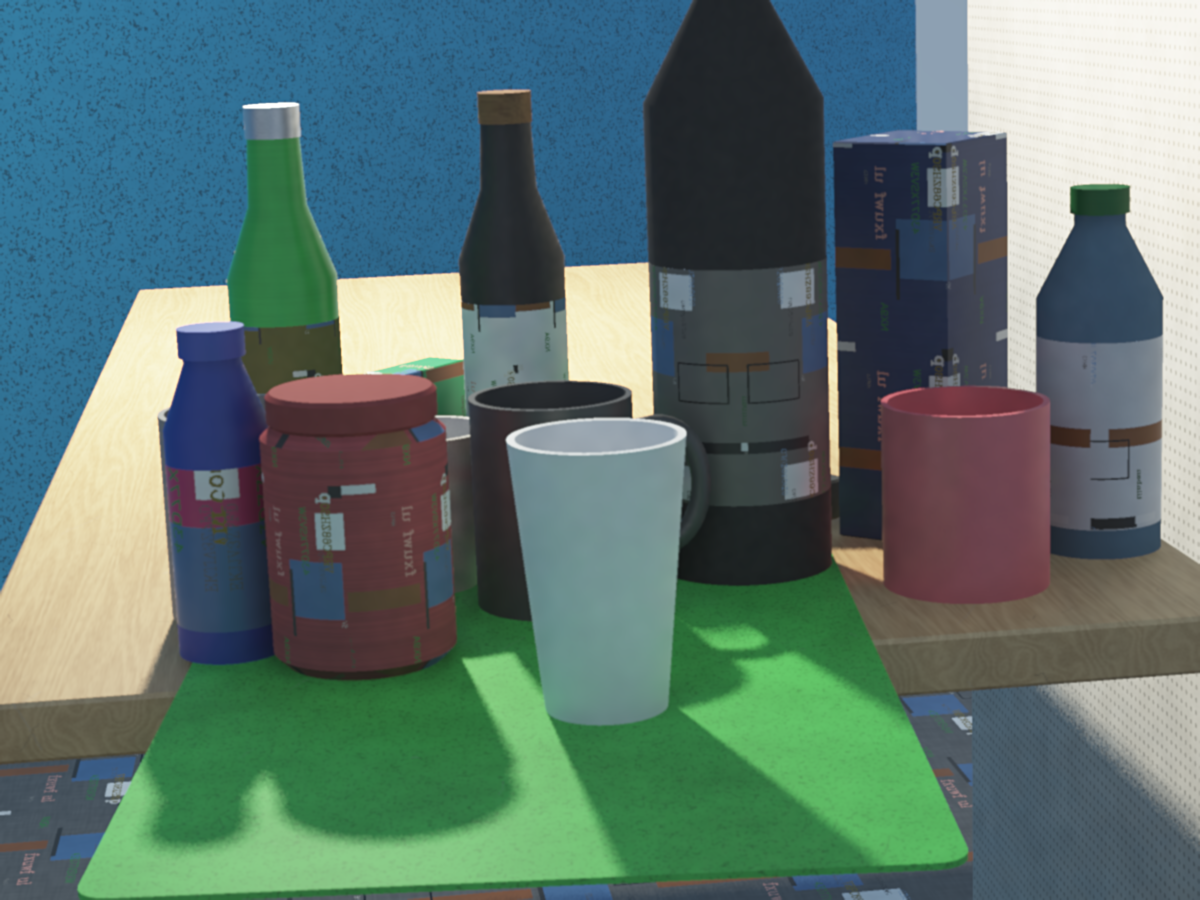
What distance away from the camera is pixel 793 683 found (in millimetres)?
1005

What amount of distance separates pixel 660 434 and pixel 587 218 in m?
4.25

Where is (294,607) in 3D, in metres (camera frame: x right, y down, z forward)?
(-0.132, 0.068, 1.029)

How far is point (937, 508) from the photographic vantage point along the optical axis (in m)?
1.12

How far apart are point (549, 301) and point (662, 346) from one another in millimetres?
183

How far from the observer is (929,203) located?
1.20m

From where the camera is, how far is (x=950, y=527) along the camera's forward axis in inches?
44.00

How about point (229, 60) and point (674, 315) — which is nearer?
point (674, 315)

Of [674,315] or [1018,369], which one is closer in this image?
[674,315]

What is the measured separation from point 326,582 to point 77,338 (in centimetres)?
321.6

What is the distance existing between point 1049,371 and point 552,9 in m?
3.96

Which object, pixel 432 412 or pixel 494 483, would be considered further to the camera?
pixel 494 483

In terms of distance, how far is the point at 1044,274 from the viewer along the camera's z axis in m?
2.20

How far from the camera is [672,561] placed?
959 millimetres

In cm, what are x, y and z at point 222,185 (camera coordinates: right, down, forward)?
(-69.1, -48.4, 435.4)

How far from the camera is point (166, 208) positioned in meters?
4.25

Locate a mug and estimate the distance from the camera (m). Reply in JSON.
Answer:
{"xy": [966, 494], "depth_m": 1.113}

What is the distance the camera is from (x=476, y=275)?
1325 millimetres
